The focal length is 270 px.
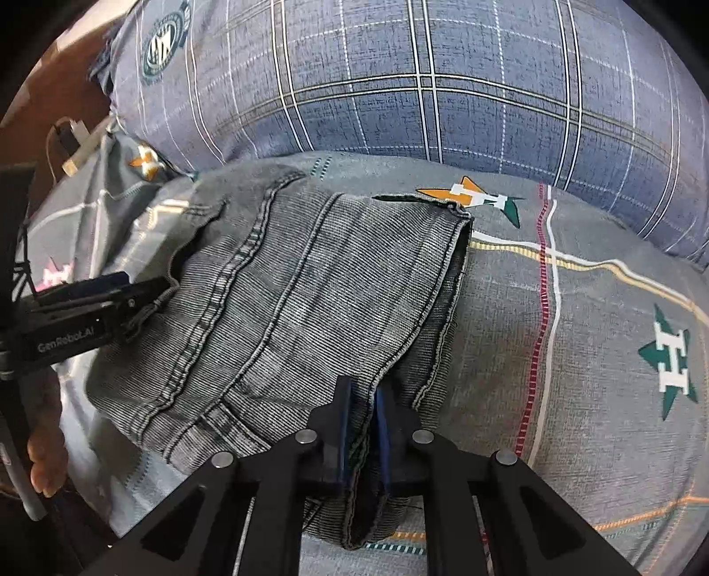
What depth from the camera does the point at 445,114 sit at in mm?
219

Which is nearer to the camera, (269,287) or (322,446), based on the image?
(322,446)

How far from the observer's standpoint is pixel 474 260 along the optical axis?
0.18 m

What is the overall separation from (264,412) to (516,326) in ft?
0.49

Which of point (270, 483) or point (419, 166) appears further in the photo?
point (419, 166)

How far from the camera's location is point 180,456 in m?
0.09

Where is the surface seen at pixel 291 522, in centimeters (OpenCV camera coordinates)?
(-1.5, 4.9, 4.8)

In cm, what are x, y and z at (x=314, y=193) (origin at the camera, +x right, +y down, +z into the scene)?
(-2.3, -6.1, 13.2)

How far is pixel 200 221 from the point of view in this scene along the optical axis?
0.16 metres

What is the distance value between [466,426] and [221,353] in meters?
0.13

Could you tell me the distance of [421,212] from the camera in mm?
127

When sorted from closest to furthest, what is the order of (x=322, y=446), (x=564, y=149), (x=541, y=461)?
(x=322, y=446), (x=541, y=461), (x=564, y=149)

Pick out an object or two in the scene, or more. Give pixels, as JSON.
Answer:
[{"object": "plaid pillow", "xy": [443, 79]}, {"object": "bed cover", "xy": [598, 354]}]

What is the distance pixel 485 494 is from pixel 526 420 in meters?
0.08

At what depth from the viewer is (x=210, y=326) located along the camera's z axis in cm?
12.3

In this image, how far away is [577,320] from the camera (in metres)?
0.14

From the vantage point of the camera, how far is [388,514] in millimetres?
94

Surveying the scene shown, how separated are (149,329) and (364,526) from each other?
0.15m
